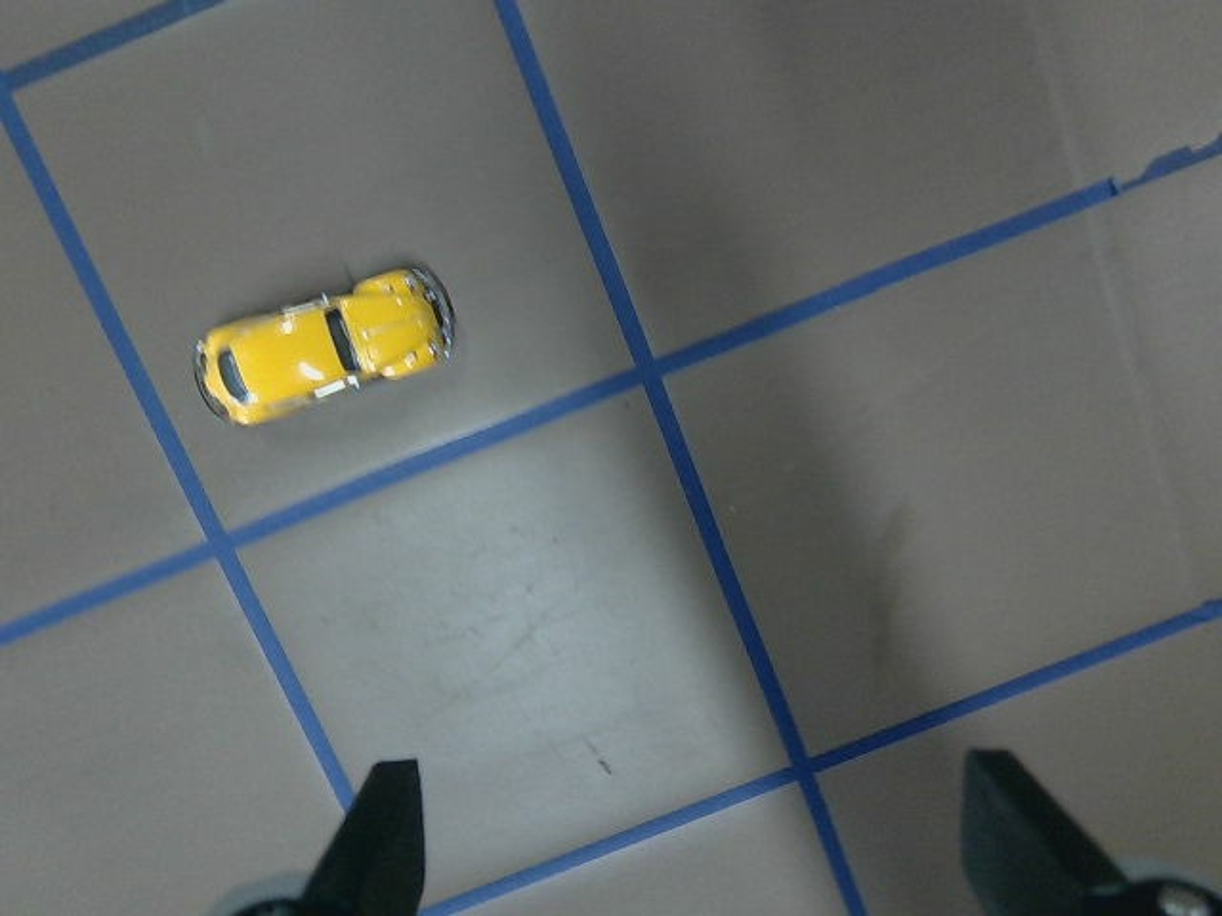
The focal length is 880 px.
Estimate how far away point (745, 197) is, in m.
0.44
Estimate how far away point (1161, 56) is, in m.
0.44
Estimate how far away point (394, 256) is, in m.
0.44
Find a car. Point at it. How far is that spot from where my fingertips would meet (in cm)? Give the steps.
Where the fingertips would meet: at (684, 778), depth ≈ 16.0 cm
Car: at (273, 363), depth ≈ 40.9 cm
Forward = object depth − fingertip depth = 40.9 − 16.0 = 24.9 cm
Right of the fingertips ≈ -17.2 cm
Down from the fingertips ≈ -10.2 cm
Distance = √(forward² + right² + down²) = √(24.9² + (-17.2)² + (-10.2)²) = 31.9 cm
